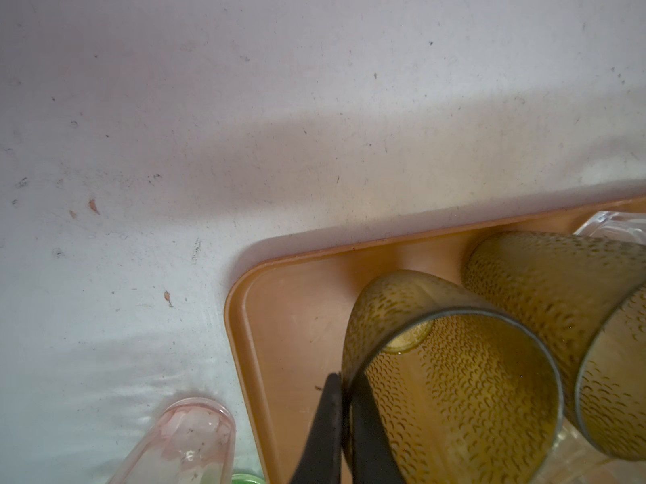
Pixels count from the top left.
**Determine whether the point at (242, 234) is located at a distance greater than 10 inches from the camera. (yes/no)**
no

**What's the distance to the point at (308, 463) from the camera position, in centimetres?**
Somewhere near 6.1 centimetres.

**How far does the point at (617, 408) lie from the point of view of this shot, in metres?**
That's 0.111 metres.

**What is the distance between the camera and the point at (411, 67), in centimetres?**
That's 14.7 centimetres.

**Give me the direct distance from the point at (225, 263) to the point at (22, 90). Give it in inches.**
That's roughly 4.9 inches.

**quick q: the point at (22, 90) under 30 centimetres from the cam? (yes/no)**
yes

